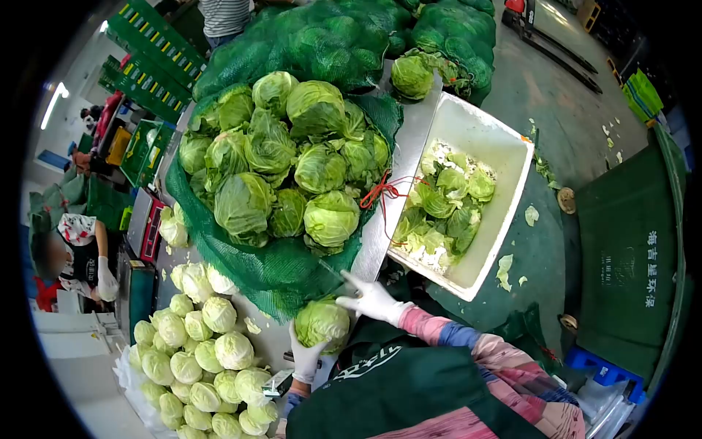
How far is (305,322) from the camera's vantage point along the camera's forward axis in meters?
0.46

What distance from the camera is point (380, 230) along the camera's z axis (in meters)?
0.60

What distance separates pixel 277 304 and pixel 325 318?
0.470 ft

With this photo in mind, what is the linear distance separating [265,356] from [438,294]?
1.02 meters

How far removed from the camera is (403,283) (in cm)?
128.9

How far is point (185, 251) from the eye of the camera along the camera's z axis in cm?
70.3

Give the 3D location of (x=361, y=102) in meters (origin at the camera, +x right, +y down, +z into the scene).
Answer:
(0.003, -0.368, 0.617)

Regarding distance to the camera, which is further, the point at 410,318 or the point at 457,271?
the point at 457,271

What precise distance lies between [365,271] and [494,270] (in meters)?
1.08

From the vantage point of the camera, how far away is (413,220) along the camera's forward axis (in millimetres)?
992

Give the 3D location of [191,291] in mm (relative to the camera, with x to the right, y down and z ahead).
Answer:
(-530, 214, 534)

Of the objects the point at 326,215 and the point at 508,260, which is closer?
the point at 326,215

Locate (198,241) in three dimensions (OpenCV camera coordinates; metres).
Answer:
(-0.419, 0.047, 0.469)

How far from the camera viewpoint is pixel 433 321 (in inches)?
14.92

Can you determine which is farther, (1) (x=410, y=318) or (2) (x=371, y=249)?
(2) (x=371, y=249)

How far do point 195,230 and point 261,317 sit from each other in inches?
13.11

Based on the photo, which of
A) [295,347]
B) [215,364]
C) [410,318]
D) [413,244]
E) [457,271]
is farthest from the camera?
[413,244]

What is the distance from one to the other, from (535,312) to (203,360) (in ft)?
6.08

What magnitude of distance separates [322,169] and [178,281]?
2.183ft

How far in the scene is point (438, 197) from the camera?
98.5 centimetres

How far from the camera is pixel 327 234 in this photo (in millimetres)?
498

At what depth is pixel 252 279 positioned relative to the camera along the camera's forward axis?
44.0cm

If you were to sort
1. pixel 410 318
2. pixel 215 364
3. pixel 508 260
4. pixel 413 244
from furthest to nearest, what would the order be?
1. pixel 508 260
2. pixel 413 244
3. pixel 215 364
4. pixel 410 318
